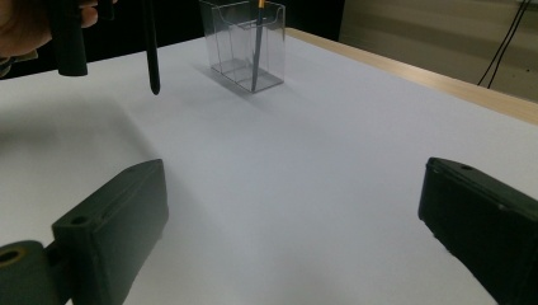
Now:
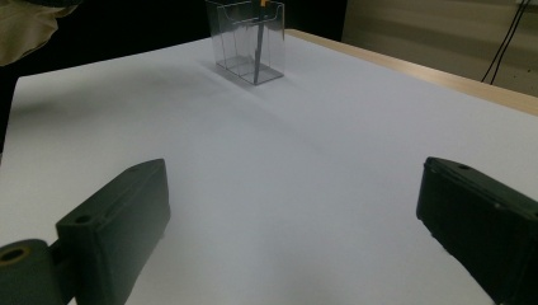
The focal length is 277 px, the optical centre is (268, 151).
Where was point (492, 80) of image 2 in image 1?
[491, 81]
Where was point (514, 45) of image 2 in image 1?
[514, 44]
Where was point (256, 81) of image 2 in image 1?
[254, 89]
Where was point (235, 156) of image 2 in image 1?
[232, 177]
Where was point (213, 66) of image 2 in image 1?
[208, 70]
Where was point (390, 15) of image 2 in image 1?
[388, 12]
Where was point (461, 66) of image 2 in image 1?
[459, 65]
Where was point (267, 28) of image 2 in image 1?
[265, 32]
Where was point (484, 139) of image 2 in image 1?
[501, 157]
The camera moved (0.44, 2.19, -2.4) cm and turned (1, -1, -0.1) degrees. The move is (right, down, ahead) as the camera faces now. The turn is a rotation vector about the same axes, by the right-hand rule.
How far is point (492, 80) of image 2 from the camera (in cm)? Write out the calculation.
Match in image 1: (491, 81)
Lens distortion: small
Without the rotation = (491, 81) rotated by (-1, 1, 0.1) degrees = (498, 86)
Shift in x = 498 - 492 = 6 px, too small to triangulate
Depth by eye ≈ 121.9 cm
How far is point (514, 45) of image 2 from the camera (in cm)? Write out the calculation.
Match in image 1: (514, 44)
Lens distortion: small
Without the rotation = (514, 44) rotated by (-1, 1, 0.1) degrees = (521, 48)
Shift in x = 521 - 514 = 7 px, too small to triangulate
Depth by eye ≈ 111.2 cm
